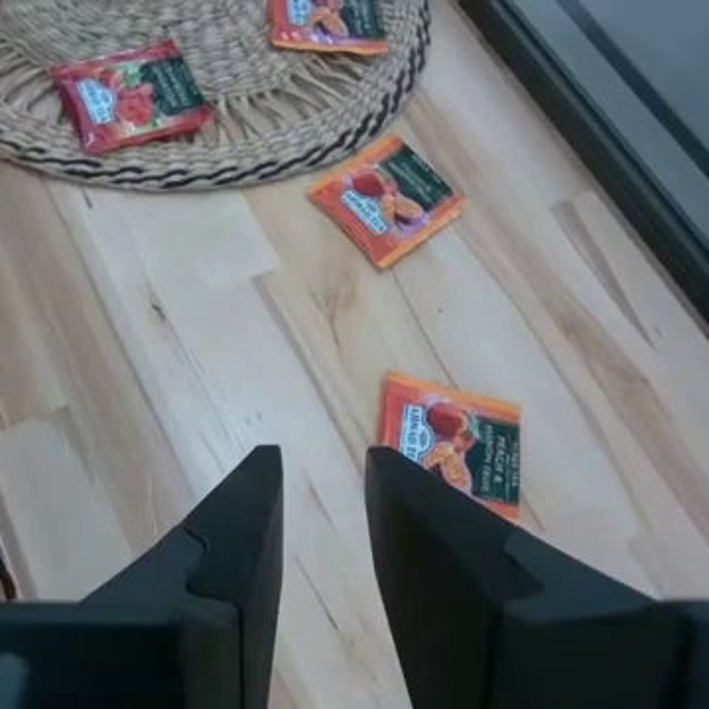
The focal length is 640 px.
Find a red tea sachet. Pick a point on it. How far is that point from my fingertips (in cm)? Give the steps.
Where the fingertips would meet: pixel (331, 469), depth: about 10.9 cm
Red tea sachet: pixel (132, 97), depth: about 36.0 cm
Forward = object depth - fingertip depth = 36.0 - 10.9 = 25.1 cm
Right of the fingertips: about -8.7 cm
Down from the fingertips: about -16.6 cm
Total distance = sqrt(forward^2 + right^2 + down^2) = sqrt(25.1^2 + (-8.7)^2 + (-16.6)^2) = 31.3 cm
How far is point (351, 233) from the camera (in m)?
0.364
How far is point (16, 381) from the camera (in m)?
0.301
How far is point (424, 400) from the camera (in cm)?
33.1
